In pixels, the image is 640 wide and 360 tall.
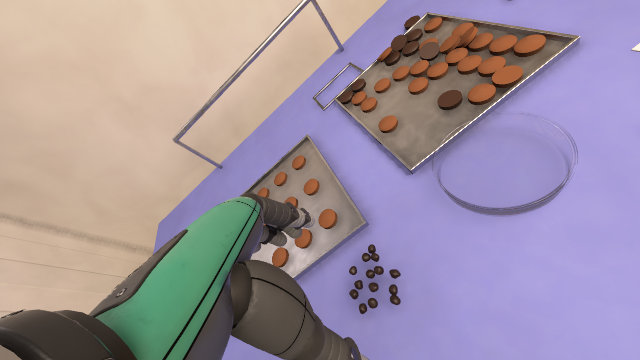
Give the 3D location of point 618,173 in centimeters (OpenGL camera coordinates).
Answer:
(51.5, 1.1, -40.1)

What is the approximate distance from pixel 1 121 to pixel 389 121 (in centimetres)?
169.1

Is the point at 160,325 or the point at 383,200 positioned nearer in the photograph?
the point at 160,325

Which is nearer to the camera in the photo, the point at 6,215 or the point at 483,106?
the point at 483,106

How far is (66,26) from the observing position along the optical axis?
0.943m

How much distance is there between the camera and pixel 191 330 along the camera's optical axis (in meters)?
0.065

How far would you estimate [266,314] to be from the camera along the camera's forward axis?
88 mm

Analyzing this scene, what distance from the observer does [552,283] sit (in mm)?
385

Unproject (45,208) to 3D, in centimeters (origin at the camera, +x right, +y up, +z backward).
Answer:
(-159.4, -16.6, -134.9)

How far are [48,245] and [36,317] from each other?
6.758ft

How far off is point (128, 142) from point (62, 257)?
825mm

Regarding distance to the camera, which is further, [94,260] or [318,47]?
[94,260]

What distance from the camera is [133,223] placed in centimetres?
161.8

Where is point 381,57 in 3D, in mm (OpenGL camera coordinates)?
(230, 458, -869)

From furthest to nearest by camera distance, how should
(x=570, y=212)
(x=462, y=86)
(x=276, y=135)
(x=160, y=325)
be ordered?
(x=276, y=135) > (x=462, y=86) > (x=570, y=212) > (x=160, y=325)

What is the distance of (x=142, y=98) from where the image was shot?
1.186m

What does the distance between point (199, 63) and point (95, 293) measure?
4.869ft

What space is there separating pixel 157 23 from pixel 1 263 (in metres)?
1.441

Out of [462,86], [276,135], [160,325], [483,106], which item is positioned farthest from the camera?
[276,135]

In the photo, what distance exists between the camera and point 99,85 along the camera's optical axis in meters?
1.094

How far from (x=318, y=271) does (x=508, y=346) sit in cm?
41.2

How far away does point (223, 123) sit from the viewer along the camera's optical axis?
4.629ft

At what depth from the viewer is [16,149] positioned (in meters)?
1.132
